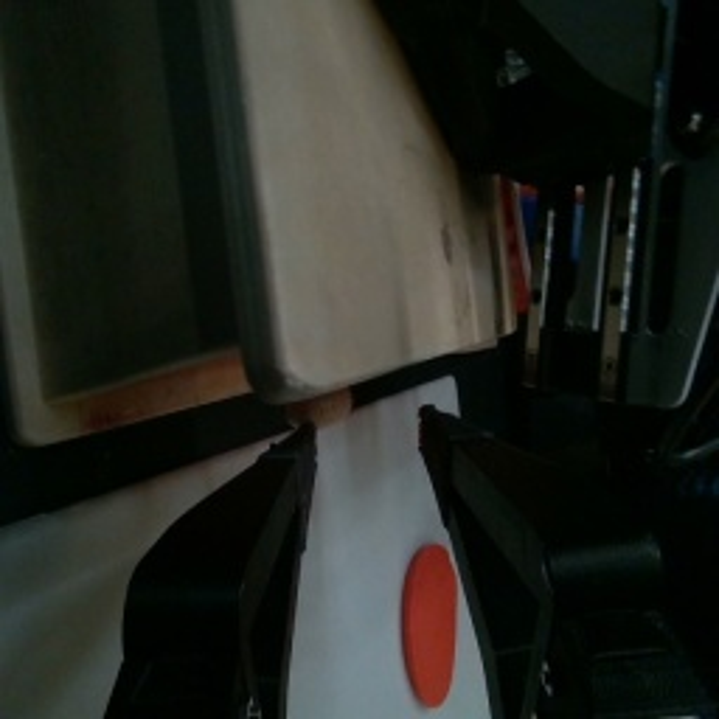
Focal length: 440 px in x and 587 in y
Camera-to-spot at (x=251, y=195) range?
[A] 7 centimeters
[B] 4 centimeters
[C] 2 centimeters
[A]
